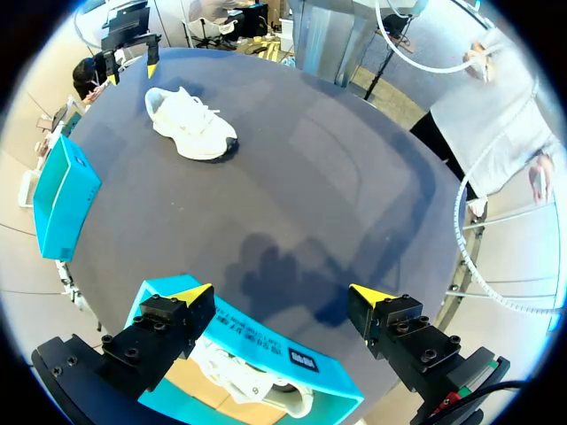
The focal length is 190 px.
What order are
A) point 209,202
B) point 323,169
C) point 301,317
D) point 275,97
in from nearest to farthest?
1. point 301,317
2. point 209,202
3. point 323,169
4. point 275,97

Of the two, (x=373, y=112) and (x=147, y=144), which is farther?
(x=373, y=112)

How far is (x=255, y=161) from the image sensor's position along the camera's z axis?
0.385 meters

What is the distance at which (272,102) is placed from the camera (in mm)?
427

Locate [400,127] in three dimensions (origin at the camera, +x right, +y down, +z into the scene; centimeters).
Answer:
(36.5, -27.6, 44.3)

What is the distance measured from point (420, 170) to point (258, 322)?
55.7 cm

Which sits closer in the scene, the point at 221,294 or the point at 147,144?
the point at 221,294

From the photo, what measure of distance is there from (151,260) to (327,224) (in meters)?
0.383

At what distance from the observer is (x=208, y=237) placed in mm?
345

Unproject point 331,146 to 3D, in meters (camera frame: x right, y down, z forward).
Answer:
(0.116, -0.163, 0.405)

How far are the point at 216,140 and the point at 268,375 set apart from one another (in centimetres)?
42.0

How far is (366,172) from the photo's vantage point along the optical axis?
1.300ft

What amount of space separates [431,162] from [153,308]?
2.193 feet

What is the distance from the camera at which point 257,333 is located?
0.263 m

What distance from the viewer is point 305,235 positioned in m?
0.357

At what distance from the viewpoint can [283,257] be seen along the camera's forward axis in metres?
0.346

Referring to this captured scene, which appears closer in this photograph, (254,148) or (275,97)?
(254,148)

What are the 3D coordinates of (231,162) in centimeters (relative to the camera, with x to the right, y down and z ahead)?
(-10.8, -11.7, 38.2)

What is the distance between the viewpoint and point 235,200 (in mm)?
364

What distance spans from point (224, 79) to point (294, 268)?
57.0cm

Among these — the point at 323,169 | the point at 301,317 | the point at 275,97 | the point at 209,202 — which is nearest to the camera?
the point at 301,317

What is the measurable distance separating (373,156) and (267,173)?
26.3 cm

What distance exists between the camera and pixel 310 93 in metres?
0.443
